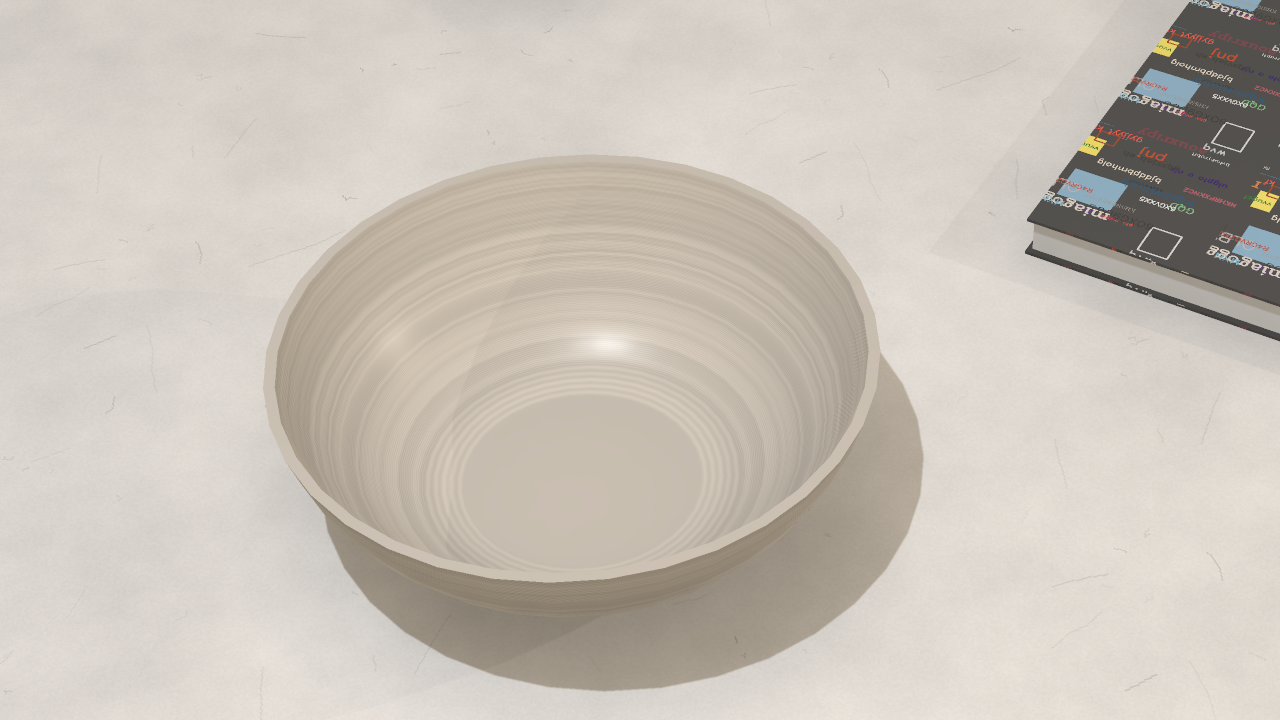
[request] what's the real distance pixel (1079, 671) to the bowl at (572, 381)
(Unit: cm)
[reply] 16.8
[request] Next: pixel (266, 536) or pixel (517, 73), which is closer to the camera?
[reply] pixel (266, 536)
[request] Let me know whether pixel (810, 408) is farther from the camera than 50 centimetres.
[reply] Yes
[request] Please report the distance between the lens and the bowl at (572, 381). (Unit: cm)
[reply] 76.1
[request] Is pixel (1079, 671) in excess of 38 centimetres from the lens?
[reply] Yes
[request] What's the depth to pixel (352, 286) (cm)?
[reply] 74.1
[request] Depth of pixel (369, 316) from the viewer (cm)?
[reply] 74.5
[request] What depth does the camera see pixel (741, 494) at (cm)?
[reply] 72.5
